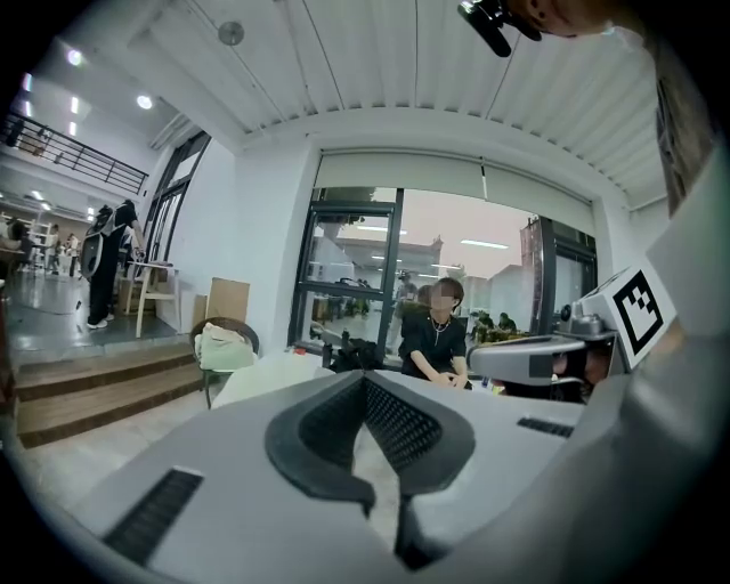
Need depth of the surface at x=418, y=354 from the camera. 1.094 m
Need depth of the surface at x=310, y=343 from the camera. 1.762 m
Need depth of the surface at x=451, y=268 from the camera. 1.525 m
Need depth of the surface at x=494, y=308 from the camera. 1.521 m
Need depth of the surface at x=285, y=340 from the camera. 1.589 m
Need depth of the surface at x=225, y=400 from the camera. 0.728 m
